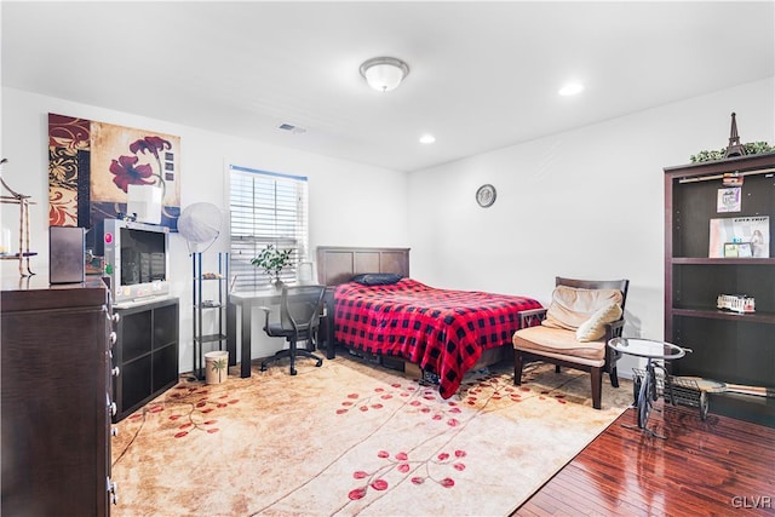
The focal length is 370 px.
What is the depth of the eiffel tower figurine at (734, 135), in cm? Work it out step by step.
Edges: (731, 113), (741, 155)
True span ~ 31.3 cm
Apparent span = sqrt((741 - 731)**2 + (155 - 113)**2) = 43 px
Depth = focal length * true span / apparent span = 370 * 31.3 / 43 = 269.3 cm
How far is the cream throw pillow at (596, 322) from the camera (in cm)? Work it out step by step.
Edges: (580, 341), (619, 306)
True span ~ 41.9 cm
Apparent span = sqrt((619 - 580)**2 + (341 - 306)**2) = 52 px
Depth = focal length * true span / apparent span = 370 * 41.9 / 52 = 298.1 cm
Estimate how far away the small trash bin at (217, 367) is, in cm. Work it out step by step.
Edges: (216, 350), (216, 384)
True span ~ 31.3 cm
Apparent span = 384 - 350 = 34 px
Depth = focal length * true span / apparent span = 370 * 31.3 / 34 = 340.6 cm
